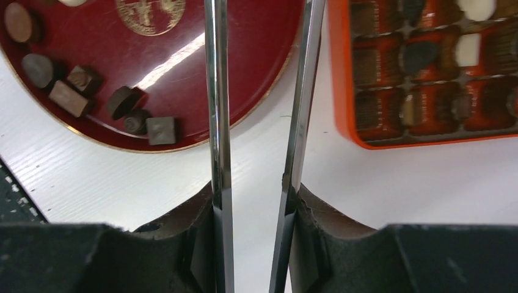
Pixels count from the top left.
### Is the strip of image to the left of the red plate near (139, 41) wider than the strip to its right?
no

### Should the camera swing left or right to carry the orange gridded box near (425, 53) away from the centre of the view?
left

